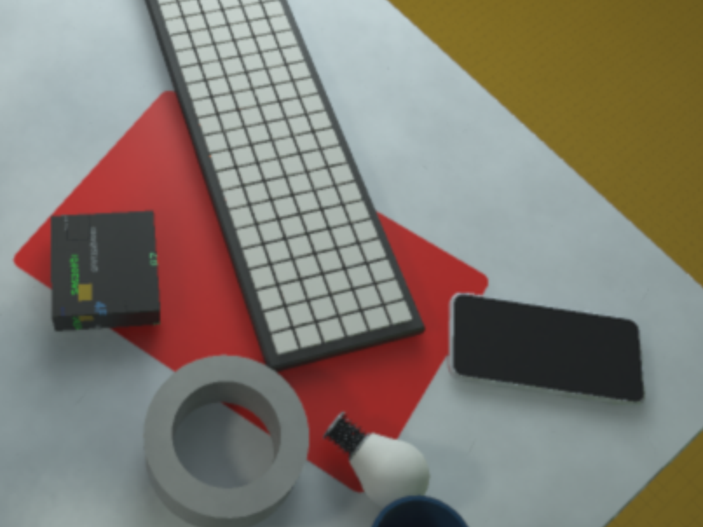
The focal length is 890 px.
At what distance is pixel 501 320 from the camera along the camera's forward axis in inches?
29.04

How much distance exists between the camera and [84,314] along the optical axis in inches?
25.64

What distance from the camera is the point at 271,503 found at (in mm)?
596

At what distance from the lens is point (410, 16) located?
195.3cm

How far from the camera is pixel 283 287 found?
705mm

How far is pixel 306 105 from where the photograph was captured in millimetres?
790

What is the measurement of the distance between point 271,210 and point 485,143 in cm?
21.7

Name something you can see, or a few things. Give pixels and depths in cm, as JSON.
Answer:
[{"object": "bulb", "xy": [381, 463], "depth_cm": 62.7}, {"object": "box", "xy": [103, 271], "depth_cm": 67.0}, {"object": "phone", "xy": [545, 349], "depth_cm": 73.3}]

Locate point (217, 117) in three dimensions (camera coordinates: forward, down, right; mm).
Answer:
(771, -127, -118)

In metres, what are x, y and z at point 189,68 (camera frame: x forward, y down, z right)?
(0.786, -0.174, -0.145)

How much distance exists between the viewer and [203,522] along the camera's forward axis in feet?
1.991

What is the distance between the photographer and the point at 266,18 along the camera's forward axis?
832mm
